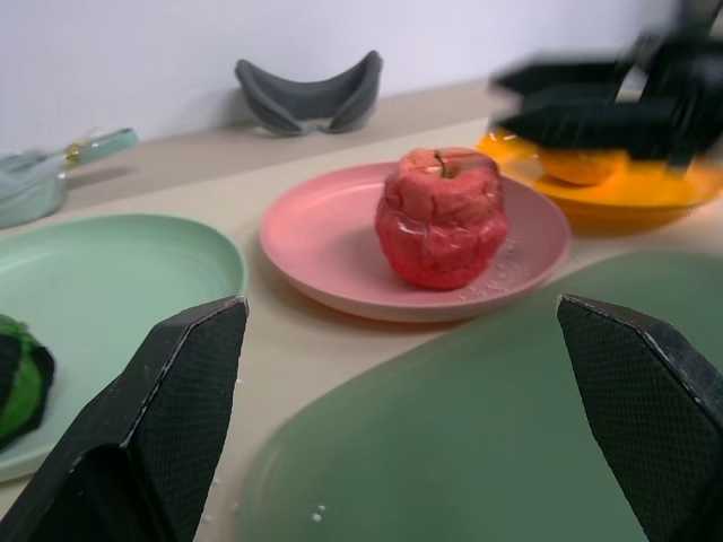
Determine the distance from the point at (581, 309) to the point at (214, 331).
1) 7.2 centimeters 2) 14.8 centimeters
1) 7.2 centimeters
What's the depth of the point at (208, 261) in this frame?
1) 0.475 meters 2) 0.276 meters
2) 0.276 meters
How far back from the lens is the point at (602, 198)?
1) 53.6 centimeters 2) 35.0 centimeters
2) 35.0 centimeters
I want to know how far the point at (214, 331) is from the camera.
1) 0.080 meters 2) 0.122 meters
1) 0.080 meters
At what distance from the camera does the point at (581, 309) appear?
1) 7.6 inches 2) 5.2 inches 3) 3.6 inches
3) 3.6 inches
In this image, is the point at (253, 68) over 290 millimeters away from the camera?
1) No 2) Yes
2) Yes
